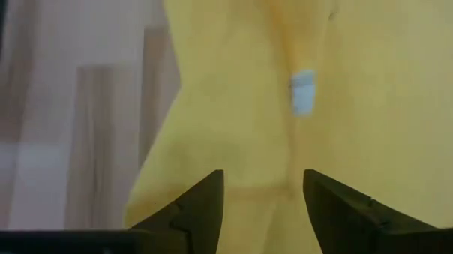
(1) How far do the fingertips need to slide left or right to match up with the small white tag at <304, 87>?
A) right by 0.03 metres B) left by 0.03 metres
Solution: A
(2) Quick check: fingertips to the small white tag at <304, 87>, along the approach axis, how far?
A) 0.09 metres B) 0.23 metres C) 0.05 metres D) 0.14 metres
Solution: C
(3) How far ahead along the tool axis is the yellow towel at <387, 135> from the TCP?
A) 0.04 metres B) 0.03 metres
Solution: A
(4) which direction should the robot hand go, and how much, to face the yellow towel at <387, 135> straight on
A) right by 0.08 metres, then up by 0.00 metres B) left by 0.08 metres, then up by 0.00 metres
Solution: A
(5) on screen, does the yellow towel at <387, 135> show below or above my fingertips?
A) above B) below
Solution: A
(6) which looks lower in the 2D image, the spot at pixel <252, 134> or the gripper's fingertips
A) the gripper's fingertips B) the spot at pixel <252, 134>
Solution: A
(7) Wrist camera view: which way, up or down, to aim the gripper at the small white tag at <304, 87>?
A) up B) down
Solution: A
